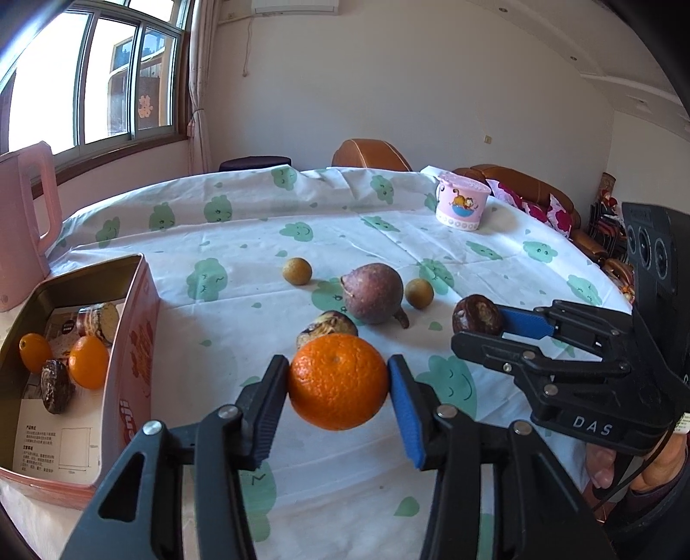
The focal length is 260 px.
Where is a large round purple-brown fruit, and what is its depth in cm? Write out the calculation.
Location: (372, 293)
Edge pixels: (343, 302), (403, 293)
Apparent span = √((403 − 343)² + (302 − 293)²) = 61 px
Real span ≈ 4.5 cm
Depth = focal length × real span / apparent span = 260 × 4.5 / 61 = 19.2 cm
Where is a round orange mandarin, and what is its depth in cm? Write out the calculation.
Location: (338, 381)
Edge pixels: (288, 382), (389, 382)
Apparent span = 389 − 288 = 101 px
Real span ≈ 4.3 cm
Depth = focal length × real span / apparent span = 260 × 4.3 / 101 = 11.1 cm
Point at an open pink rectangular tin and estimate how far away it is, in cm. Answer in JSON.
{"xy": [137, 328], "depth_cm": 14.1}
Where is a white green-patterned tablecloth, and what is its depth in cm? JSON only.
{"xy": [258, 224], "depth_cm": 35.3}
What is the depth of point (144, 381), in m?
0.129
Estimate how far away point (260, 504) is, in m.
0.093
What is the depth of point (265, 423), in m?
0.077
